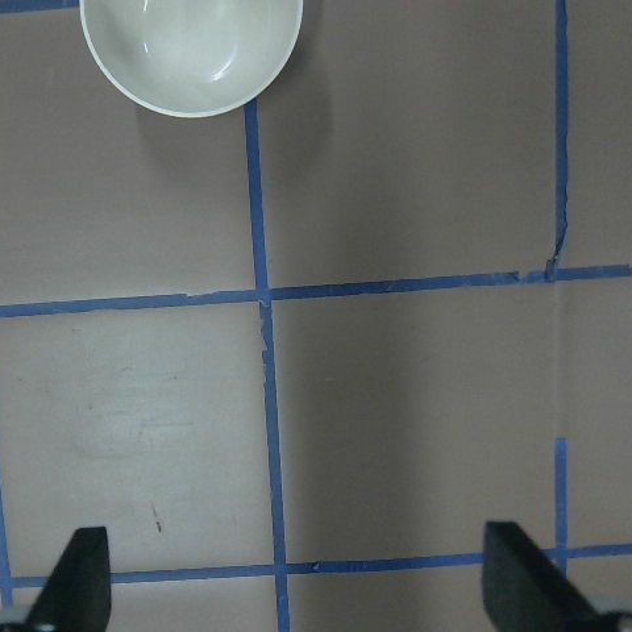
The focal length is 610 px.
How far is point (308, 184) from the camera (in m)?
0.488
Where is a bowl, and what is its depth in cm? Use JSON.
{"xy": [191, 45], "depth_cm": 47.0}
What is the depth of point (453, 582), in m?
0.525
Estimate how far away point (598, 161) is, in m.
0.482
